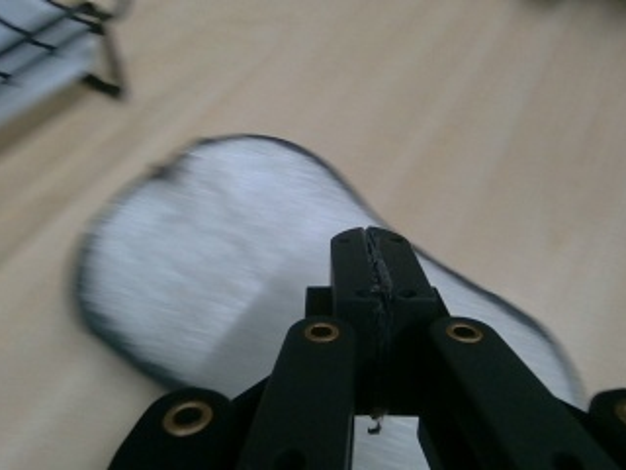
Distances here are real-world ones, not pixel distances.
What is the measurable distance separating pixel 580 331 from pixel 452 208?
0.067 metres

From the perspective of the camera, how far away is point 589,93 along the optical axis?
22.7cm

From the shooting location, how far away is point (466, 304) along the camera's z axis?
0.156m

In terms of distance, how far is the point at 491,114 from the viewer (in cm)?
20.7

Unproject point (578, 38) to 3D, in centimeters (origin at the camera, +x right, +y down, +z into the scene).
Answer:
(16.2, -12.0, 25.1)

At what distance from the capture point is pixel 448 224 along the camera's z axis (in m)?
0.172

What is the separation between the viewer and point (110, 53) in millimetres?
188

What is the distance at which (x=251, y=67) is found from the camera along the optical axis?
200 mm

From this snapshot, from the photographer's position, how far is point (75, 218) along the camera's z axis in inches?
5.96

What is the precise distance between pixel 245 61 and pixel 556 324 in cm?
17.6

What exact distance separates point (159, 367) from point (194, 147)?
0.284 feet

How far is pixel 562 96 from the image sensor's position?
221mm

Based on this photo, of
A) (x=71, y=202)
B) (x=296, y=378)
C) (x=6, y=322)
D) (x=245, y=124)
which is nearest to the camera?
(x=296, y=378)

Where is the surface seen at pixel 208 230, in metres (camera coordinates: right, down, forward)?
(-0.038, -0.002, 0.156)

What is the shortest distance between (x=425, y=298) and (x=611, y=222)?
0.155 meters

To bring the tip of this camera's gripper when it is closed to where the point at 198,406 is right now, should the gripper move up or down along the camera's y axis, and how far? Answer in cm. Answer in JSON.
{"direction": "down", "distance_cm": 1.7}

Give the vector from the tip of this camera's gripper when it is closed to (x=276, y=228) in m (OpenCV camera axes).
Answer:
(-0.028, -0.009, 0.047)

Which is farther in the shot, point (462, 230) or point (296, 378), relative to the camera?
point (462, 230)

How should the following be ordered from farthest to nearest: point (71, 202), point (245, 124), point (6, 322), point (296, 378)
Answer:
point (245, 124), point (71, 202), point (6, 322), point (296, 378)

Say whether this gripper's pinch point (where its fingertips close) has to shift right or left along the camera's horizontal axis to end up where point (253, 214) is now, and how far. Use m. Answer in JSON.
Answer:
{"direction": "left", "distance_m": 0.037}

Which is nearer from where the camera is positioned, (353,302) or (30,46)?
(353,302)

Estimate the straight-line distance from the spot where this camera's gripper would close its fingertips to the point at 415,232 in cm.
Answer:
6.2

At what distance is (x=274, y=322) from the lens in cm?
13.4

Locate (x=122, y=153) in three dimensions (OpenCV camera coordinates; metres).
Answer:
(-0.074, -0.032, 0.167)

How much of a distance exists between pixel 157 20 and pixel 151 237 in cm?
12.1

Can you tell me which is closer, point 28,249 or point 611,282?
point 28,249

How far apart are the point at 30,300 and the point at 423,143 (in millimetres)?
163
